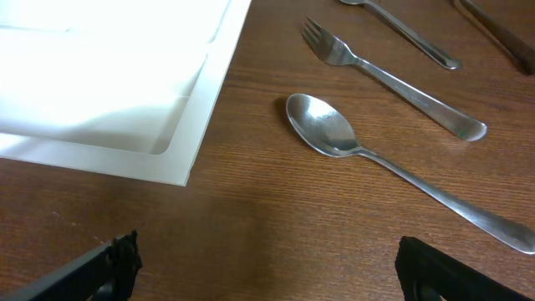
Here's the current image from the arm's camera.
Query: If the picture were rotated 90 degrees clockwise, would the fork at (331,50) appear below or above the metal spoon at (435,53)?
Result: Above.
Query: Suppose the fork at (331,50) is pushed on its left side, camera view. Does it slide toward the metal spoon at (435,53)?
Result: Yes.
